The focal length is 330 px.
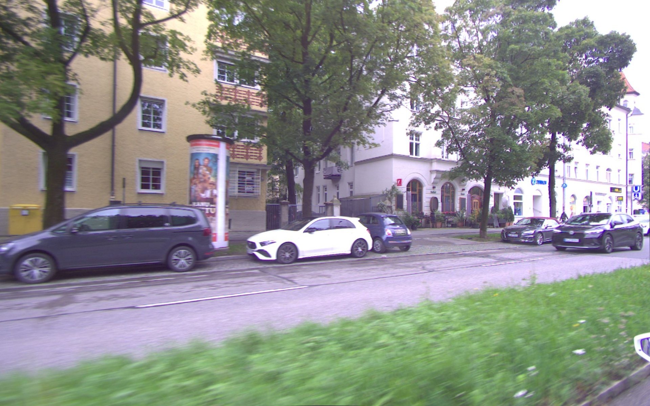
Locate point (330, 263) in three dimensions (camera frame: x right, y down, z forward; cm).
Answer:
(8, 180, 1072)

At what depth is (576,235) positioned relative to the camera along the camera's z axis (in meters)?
13.9

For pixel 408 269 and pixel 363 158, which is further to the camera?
pixel 363 158

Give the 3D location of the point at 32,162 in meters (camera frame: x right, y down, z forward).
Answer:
(-12.89, -1.79, 14.56)

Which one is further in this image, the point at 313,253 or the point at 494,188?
the point at 494,188

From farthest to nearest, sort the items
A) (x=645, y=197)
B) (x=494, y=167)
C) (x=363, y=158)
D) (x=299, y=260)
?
(x=645, y=197), (x=363, y=158), (x=494, y=167), (x=299, y=260)

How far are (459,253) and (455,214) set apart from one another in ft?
56.5

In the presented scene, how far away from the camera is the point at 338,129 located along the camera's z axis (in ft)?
43.1

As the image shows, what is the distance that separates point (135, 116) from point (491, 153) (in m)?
18.2

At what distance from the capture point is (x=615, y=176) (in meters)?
47.0

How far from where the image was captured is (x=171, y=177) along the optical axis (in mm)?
17423

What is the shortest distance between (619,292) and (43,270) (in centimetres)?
1045

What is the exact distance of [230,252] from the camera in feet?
37.5

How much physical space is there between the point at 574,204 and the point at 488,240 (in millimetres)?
31294

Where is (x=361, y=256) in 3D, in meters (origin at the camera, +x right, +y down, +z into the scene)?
(1.14, 1.67, 11.25)

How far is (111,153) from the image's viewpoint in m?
16.0

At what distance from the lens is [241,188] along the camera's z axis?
19.3 m

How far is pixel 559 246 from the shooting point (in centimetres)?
1446

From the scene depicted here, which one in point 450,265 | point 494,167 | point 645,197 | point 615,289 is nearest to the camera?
point 615,289

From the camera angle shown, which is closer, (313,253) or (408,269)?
(408,269)

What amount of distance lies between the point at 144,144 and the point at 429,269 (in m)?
15.1

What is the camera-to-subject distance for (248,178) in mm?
19776

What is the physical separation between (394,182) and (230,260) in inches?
689
